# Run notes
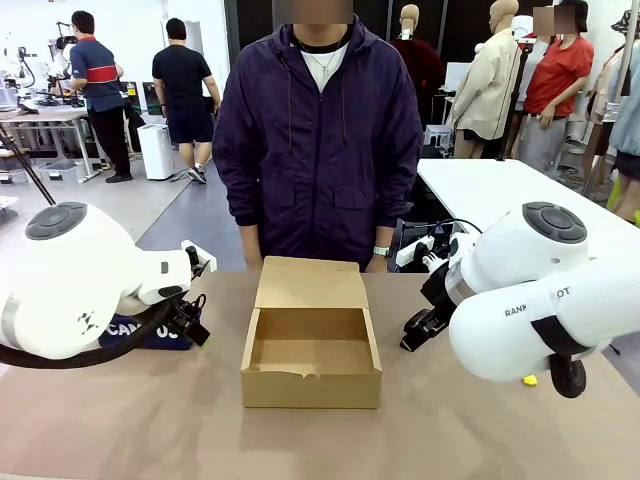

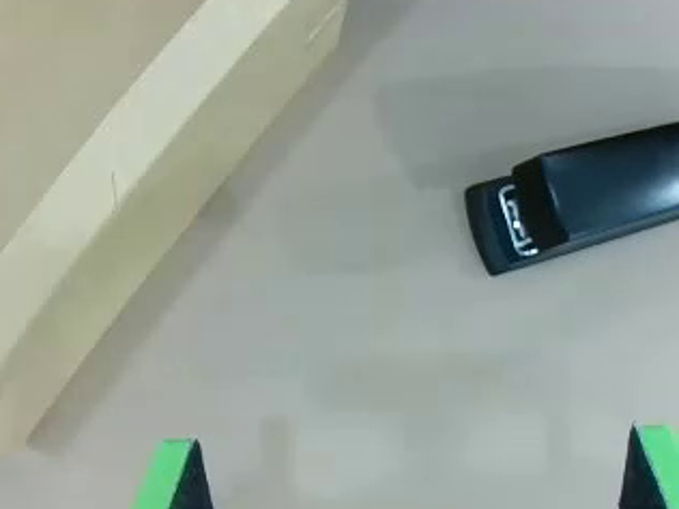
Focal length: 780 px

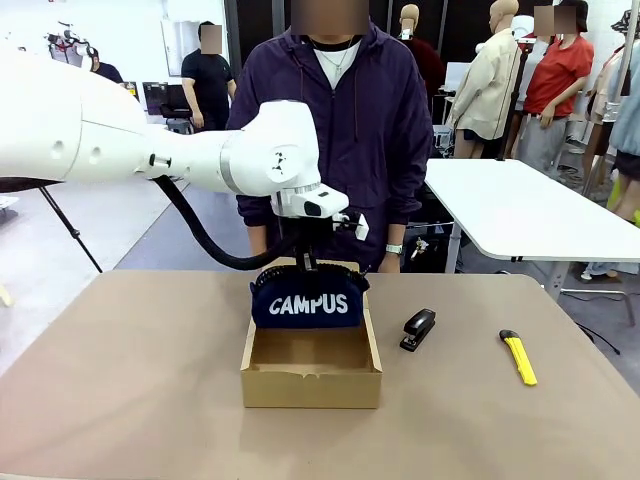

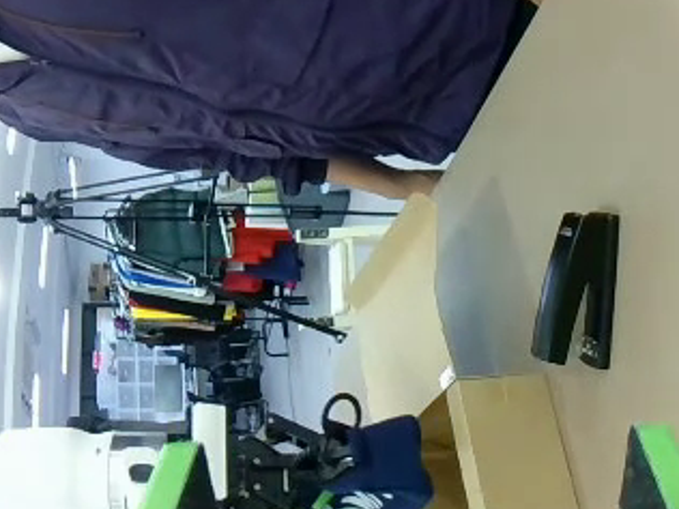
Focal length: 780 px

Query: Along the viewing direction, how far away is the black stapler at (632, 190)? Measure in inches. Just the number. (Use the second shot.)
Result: 8.7
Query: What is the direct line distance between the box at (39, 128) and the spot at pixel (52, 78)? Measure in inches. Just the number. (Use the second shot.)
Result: 0.7
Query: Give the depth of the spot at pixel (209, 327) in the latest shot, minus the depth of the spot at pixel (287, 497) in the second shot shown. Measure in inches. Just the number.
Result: 192.7
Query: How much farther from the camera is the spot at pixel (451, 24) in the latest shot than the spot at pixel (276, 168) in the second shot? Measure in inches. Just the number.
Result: 19.8
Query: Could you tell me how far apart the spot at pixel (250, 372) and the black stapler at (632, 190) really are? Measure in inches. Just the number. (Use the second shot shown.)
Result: 5.4
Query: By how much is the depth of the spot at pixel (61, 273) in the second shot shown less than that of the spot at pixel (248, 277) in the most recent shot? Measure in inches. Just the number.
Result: 180.1
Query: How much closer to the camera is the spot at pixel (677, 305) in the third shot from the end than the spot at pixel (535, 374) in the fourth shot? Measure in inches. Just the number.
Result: 15.1
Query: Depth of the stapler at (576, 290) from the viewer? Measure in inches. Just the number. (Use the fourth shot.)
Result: 21.6
